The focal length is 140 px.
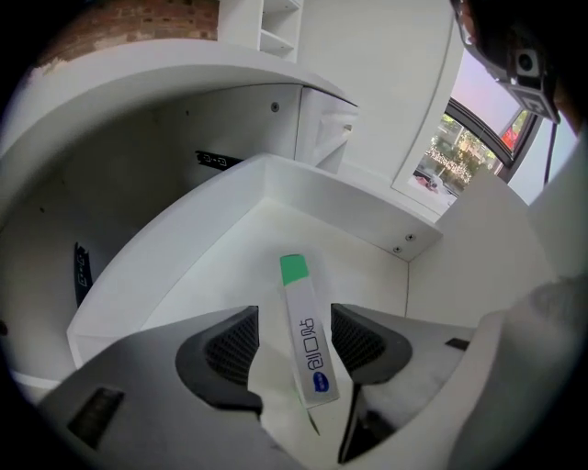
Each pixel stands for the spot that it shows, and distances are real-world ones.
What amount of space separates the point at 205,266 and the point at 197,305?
0.147ft

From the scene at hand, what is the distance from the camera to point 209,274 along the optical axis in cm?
14.2

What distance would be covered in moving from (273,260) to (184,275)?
0.359 feet

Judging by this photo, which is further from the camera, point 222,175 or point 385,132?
point 385,132

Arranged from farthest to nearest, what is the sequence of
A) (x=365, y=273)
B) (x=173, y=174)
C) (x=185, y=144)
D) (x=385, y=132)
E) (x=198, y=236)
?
(x=385, y=132) > (x=173, y=174) > (x=185, y=144) > (x=365, y=273) > (x=198, y=236)

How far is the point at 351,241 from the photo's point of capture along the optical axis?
192mm

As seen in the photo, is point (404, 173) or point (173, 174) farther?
point (404, 173)

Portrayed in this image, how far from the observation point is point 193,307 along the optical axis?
12.0 cm

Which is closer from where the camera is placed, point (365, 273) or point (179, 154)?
point (365, 273)

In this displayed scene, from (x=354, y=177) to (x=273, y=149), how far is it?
874mm

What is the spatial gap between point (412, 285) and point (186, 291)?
0.285 m

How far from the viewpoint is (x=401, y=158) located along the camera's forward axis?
2.261ft

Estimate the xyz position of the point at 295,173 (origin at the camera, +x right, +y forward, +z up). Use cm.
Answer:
(0.0, 17.8, 8.1)

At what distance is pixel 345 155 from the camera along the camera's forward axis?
2.766 ft

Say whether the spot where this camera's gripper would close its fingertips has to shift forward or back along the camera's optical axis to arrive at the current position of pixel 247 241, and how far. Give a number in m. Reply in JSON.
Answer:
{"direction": "forward", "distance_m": 0.063}

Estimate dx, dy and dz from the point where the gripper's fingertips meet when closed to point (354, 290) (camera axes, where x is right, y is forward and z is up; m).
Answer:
(0.062, 0.042, -0.014)

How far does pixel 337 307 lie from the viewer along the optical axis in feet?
0.267

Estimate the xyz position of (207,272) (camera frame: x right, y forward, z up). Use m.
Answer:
(-0.102, 0.142, -0.044)

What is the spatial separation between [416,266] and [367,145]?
888 millimetres

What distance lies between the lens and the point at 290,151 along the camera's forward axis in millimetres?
194

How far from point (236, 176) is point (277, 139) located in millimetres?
92

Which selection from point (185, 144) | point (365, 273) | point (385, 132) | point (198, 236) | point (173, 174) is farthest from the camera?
point (385, 132)

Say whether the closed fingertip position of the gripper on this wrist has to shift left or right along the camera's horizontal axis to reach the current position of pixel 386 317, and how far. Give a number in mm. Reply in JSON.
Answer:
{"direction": "right", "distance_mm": 39}

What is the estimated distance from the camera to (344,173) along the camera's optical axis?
2.988 ft

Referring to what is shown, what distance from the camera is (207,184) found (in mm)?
128

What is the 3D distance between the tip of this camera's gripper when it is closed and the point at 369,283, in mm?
100

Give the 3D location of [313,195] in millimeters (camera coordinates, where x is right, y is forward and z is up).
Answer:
(26, 187, 53)
